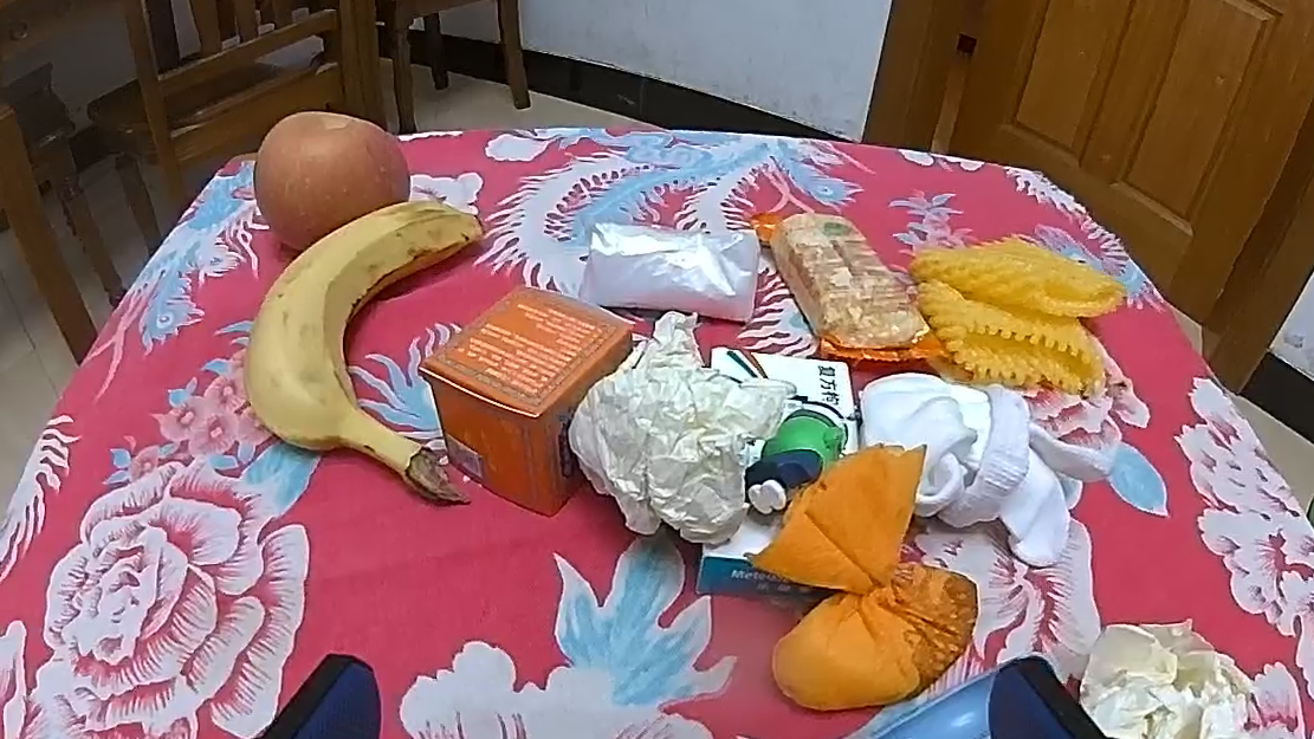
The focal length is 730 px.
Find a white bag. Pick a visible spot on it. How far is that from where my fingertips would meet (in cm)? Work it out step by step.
Where the fingertips would meet: at (689, 645), depth ≈ 13.1 cm
White bag: at (667, 267), depth ≈ 28.0 cm
Forward = object depth - fingertip depth = 28.0 - 13.1 = 14.9 cm
Right of the fingertips ≈ -0.9 cm
Down from the fingertips ≈ -10.9 cm
Distance = √(forward² + right² + down²) = √(14.9² + (-0.9)² + (-10.9)²) = 18.5 cm
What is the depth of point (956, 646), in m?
0.18
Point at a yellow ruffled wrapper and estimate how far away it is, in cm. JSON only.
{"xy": [1016, 309], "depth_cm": 28.7}
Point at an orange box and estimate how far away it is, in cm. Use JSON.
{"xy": [525, 391], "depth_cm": 19.5}
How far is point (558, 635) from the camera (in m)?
0.20
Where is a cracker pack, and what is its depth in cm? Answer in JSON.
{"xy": [845, 279], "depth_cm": 29.0}
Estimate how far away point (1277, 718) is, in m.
0.18
